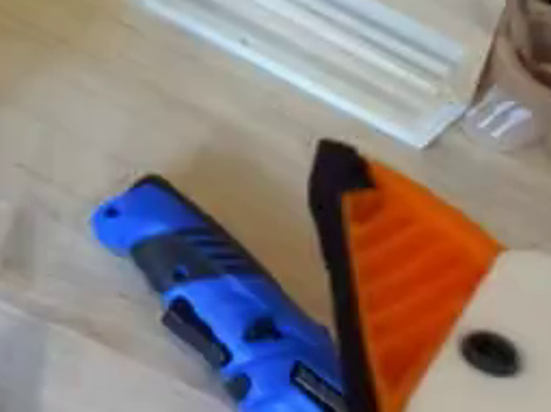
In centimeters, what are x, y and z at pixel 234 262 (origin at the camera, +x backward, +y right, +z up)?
(-35.9, -1.9, -2.5)

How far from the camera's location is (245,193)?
0.43m

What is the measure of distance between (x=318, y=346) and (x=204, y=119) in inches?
6.04

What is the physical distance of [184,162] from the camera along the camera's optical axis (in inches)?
16.84

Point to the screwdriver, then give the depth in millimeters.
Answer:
(258, 354), 341 millimeters

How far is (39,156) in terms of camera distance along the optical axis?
1.315 feet

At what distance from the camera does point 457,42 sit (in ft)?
1.49

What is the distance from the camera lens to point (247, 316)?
0.35 meters

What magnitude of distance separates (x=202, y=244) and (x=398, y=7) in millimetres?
187

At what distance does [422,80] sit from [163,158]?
153 mm

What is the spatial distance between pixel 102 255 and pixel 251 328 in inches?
3.60

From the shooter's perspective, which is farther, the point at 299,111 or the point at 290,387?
the point at 299,111

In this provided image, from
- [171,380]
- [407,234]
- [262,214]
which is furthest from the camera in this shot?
[262,214]

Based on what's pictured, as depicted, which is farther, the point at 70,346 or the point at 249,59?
the point at 249,59

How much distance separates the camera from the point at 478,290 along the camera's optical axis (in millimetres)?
141

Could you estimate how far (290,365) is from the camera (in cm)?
34.0

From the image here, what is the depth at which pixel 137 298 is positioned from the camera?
15.26 inches

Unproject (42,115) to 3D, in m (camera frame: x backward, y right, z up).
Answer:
(-0.411, -0.125, 0.049)
